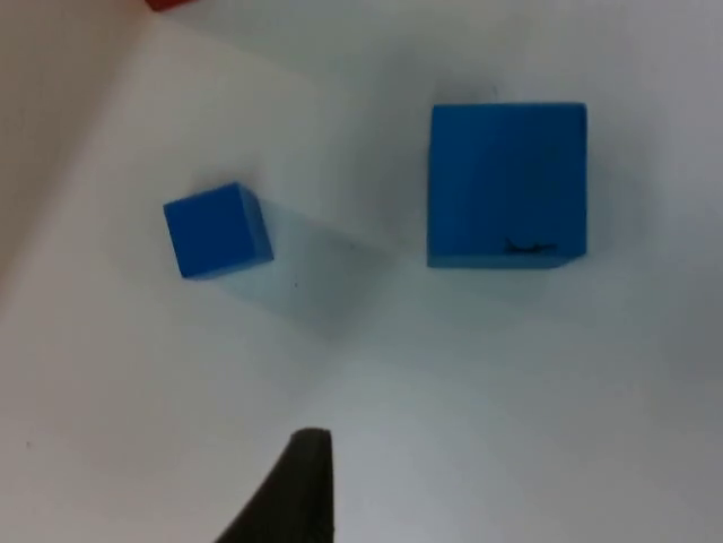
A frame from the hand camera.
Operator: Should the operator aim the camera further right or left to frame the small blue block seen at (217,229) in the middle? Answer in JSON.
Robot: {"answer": "left"}
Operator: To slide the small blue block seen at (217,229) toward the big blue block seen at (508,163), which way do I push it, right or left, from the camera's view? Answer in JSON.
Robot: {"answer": "right"}
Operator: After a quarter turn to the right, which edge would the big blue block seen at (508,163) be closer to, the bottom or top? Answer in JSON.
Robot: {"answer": "bottom"}
